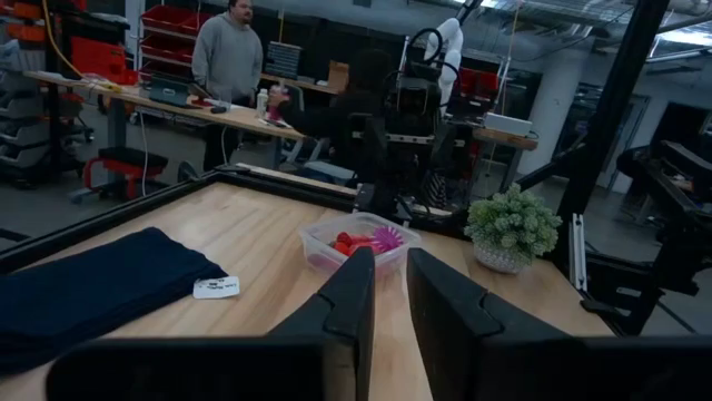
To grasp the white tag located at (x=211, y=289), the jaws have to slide left.
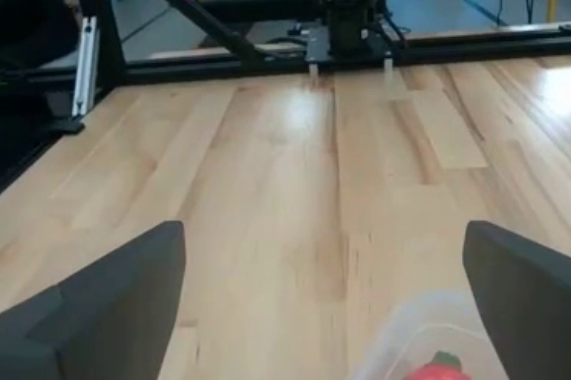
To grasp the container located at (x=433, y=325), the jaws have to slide right.
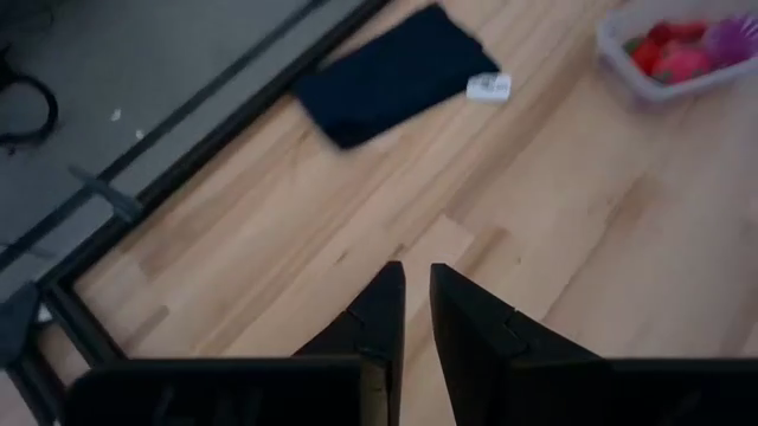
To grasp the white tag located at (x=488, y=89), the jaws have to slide right.
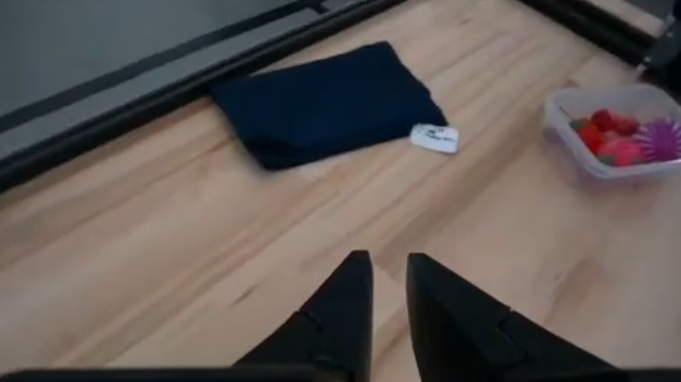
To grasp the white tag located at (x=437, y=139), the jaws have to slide right.
